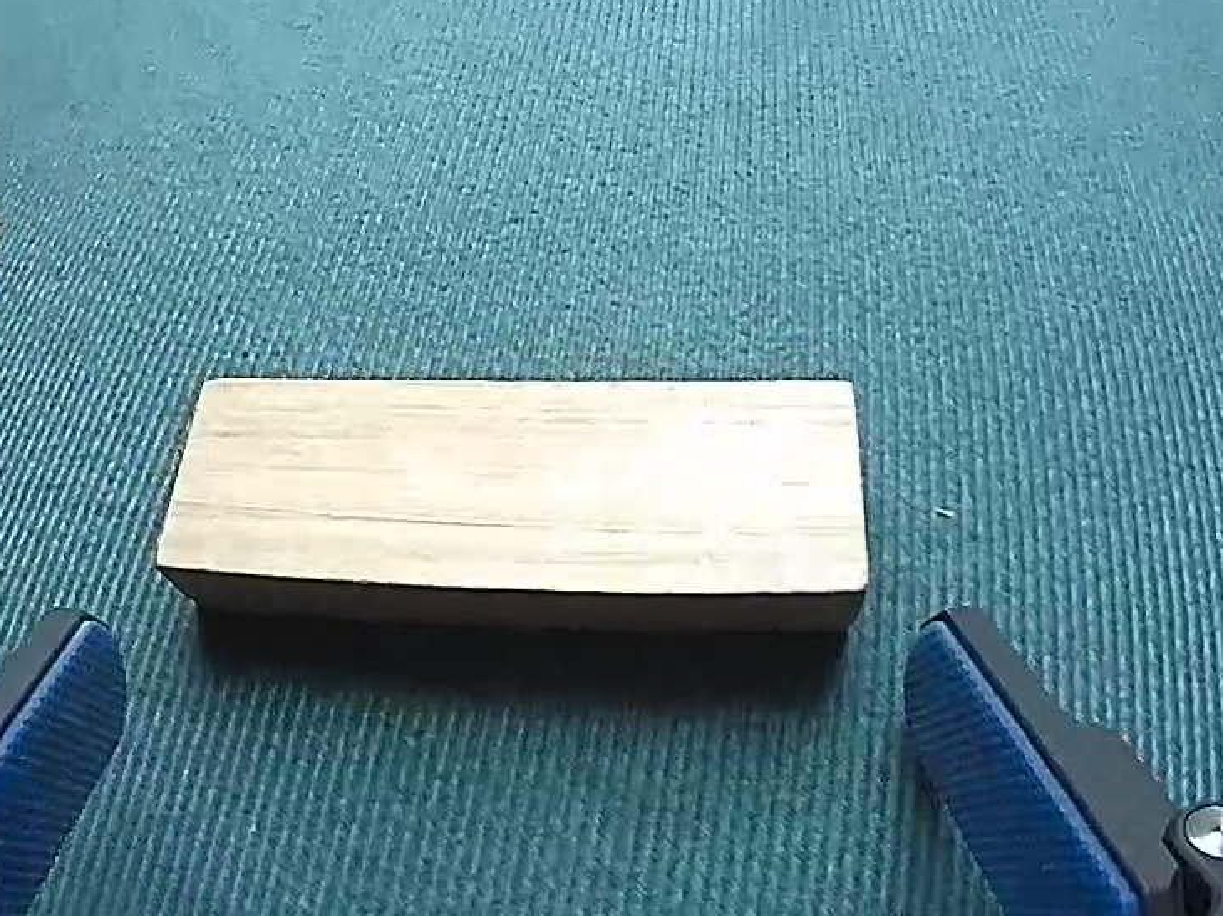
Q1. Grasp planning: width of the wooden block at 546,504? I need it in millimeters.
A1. 31 millimeters, roughly.

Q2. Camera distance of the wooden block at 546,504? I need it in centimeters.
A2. It's 12.4 centimeters away.

